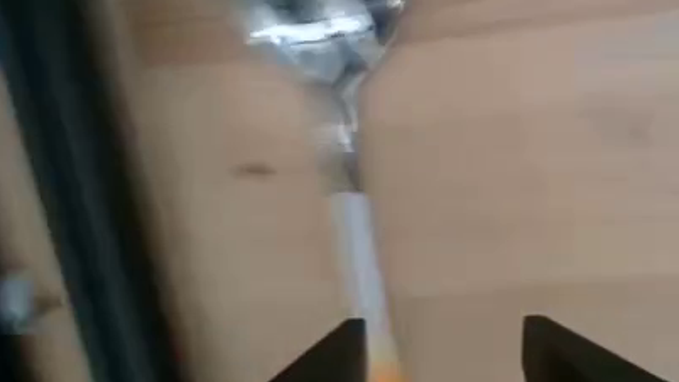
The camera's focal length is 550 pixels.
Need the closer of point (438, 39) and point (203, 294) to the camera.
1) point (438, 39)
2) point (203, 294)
1
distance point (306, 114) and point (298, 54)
1.5 centimetres
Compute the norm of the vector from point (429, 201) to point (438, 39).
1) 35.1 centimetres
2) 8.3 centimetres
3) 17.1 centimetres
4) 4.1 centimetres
4
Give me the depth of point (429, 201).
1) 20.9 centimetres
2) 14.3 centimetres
2
